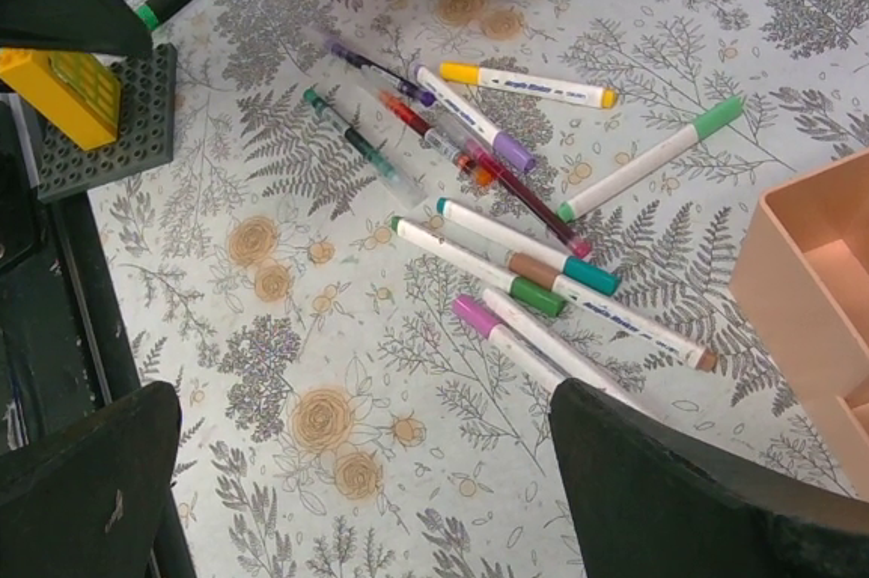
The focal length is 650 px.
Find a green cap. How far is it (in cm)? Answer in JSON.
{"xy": [714, 119], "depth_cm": 38.2}
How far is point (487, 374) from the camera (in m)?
0.376
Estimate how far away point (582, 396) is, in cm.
12.9
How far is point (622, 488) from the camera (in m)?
0.107
